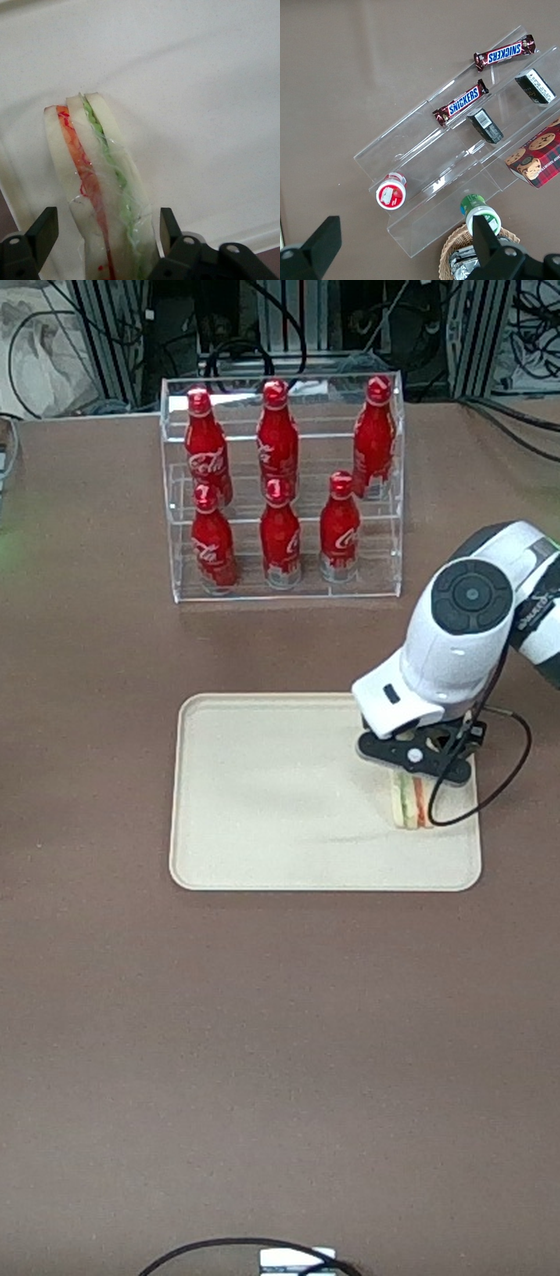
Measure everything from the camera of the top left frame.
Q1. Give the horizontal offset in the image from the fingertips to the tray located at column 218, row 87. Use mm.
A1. 91 mm right.

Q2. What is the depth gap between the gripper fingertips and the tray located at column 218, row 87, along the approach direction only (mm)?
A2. 45 mm.

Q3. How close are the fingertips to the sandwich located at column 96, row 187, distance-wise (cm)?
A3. 3.8 cm.

